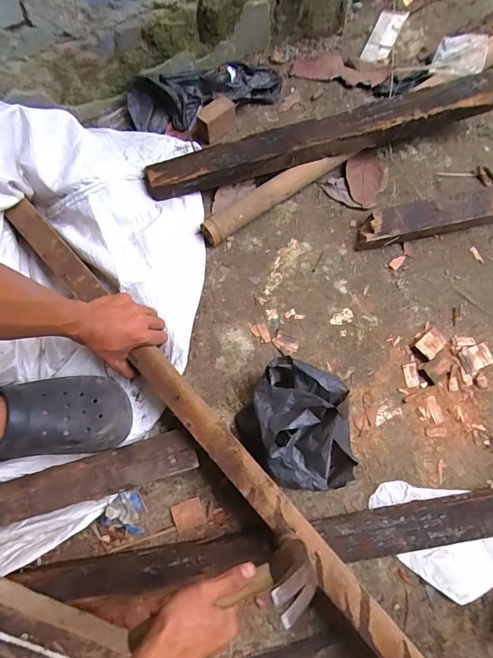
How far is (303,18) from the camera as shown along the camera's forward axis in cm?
82.3

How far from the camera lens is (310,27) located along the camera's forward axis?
0.847 metres

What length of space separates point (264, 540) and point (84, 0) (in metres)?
0.905

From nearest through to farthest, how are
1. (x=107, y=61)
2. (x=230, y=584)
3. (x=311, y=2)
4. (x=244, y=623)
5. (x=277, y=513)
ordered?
(x=230, y=584) < (x=277, y=513) < (x=244, y=623) < (x=107, y=61) < (x=311, y=2)

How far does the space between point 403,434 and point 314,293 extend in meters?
0.287

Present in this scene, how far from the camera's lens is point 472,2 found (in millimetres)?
925

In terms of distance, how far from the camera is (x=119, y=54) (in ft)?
2.331

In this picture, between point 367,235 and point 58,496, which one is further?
point 367,235

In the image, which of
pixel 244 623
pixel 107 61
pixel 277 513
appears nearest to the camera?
pixel 277 513

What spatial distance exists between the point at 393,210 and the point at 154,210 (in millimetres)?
437

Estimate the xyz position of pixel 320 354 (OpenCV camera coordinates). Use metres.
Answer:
(0.130, 0.044, 0.698)

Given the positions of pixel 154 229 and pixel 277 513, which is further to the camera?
pixel 154 229

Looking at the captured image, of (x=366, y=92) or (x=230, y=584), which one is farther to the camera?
(x=366, y=92)

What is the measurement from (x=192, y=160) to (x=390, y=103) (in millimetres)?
382

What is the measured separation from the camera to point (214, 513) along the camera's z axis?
0.626 m

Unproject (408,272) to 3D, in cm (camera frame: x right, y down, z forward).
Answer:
(30.8, -10.8, 75.7)

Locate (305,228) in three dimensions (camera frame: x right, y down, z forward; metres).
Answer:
(0.113, -0.196, 0.764)

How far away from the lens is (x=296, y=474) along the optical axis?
0.553m

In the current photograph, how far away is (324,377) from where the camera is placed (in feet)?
1.955

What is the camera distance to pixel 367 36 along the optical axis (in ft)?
2.905

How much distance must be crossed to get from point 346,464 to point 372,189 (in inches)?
20.92

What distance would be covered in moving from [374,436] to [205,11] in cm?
82.8

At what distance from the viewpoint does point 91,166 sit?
2.075ft
